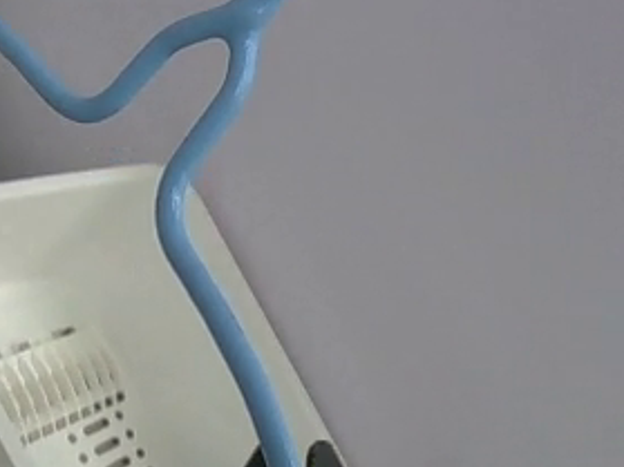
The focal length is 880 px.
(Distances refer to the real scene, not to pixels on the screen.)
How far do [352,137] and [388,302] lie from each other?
124 mm

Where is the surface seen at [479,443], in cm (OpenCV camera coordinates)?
(12.4, 15.5, 63.4)

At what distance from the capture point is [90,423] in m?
0.700

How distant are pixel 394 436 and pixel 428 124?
238 mm

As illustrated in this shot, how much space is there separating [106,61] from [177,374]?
10.63 inches

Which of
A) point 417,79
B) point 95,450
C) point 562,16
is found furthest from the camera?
point 95,450

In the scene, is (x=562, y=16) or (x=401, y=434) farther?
(x=401, y=434)

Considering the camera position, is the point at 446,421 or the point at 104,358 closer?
the point at 446,421

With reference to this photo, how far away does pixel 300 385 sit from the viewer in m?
0.697

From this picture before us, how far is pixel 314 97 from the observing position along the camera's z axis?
0.664 metres

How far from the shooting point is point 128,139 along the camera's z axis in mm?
755

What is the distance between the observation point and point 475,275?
0.617 meters

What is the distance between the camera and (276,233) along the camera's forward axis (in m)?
0.697

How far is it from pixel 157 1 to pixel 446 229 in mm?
298

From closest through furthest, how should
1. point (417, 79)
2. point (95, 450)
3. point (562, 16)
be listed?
point (562, 16), point (417, 79), point (95, 450)

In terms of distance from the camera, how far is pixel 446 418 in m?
0.644

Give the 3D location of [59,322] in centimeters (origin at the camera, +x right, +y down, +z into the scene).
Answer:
(-21.4, 7.6, 73.1)

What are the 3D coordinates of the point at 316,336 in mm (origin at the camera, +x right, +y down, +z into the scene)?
(3, 82, 692)

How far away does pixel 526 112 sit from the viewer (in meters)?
0.584

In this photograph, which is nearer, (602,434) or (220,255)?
(602,434)

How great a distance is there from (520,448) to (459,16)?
30.0cm

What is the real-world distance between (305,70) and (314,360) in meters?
0.223

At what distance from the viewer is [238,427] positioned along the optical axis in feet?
2.339
